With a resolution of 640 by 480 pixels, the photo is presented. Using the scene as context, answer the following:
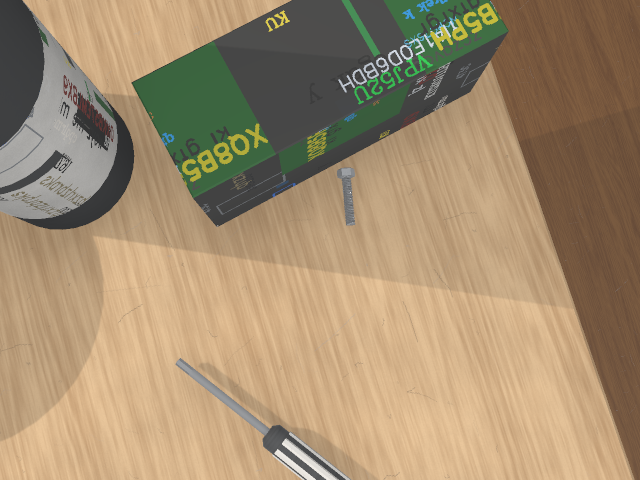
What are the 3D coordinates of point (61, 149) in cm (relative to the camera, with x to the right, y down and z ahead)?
(-11.9, -4.2, 34.4)

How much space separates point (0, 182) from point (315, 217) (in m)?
0.186

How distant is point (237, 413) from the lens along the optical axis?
0.428 metres

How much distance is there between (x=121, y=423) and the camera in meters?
0.435

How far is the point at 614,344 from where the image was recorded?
47.46 inches

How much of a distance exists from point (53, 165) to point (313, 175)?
0.162 meters

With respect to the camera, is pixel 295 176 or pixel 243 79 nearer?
pixel 243 79

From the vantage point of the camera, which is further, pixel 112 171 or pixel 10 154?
pixel 112 171

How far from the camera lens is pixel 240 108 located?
36.5 centimetres

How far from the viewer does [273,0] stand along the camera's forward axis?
0.472 metres

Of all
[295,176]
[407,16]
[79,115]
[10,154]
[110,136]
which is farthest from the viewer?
[295,176]

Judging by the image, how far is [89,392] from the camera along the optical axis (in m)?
0.438

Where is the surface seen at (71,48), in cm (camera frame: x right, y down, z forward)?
(-15.6, -12.0, 46.6)

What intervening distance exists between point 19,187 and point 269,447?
195mm

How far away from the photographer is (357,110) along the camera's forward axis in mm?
366

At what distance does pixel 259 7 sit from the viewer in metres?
0.471

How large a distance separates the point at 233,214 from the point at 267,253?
0.104 feet
